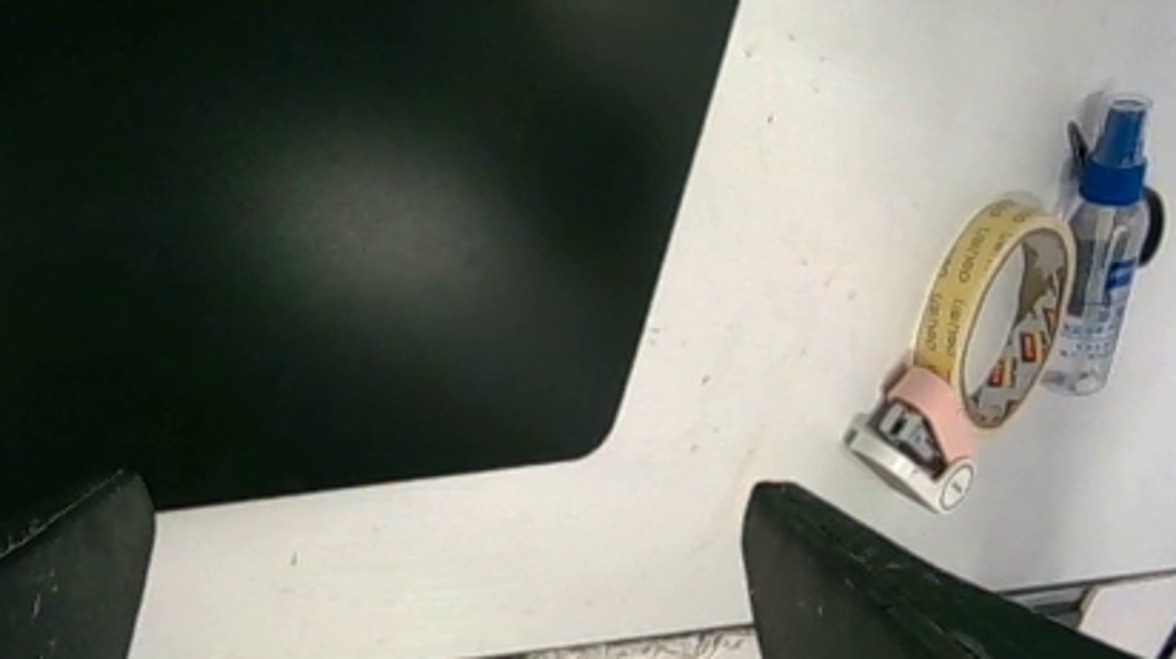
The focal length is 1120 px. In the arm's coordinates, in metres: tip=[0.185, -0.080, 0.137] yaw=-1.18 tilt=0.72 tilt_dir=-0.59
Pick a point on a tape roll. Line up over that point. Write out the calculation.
Tape roll: pixel (1009, 235)
Where the gripper would land: (128, 225)
Gap right in the image ≈ 0.320 m
Gap up in the image ≈ -0.071 m
Image right, in the arm's axes = (cos(yaw), sin(yaw)) = (cos(-1.18), sin(-1.18)) = (0.381, -0.925)
Image up, in the arm's axes = (-sin(yaw), cos(yaw)) = (0.925, 0.381)
Move = gap right · image right + gap up · image up = 0.320 · (0.381, -0.925) + (-0.071) · (0.925, 0.381) = (0.056, -0.323) m
New position = tip + move = (0.185, -0.080) + (0.056, -0.323) = (0.241, -0.403) m
Distance to move = √(0.056² + (-0.323)²) = 0.328 m
Lined up before the move (within 0.02 m)? 0.328 ≥ 0.02, so no
